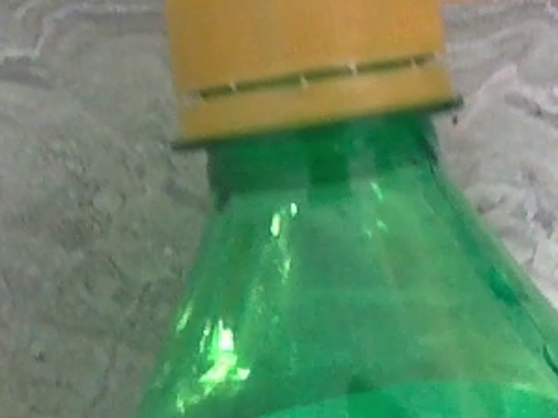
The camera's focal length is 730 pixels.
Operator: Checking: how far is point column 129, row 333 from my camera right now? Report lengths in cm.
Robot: 11.4 cm
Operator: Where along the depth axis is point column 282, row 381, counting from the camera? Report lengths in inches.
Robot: 3.7 in
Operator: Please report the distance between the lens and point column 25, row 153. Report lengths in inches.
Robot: 4.3 in
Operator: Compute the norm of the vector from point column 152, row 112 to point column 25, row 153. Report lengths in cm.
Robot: 1.9 cm
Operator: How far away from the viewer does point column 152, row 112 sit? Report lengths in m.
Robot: 0.110 m
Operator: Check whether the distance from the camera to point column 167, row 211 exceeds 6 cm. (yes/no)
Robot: Yes
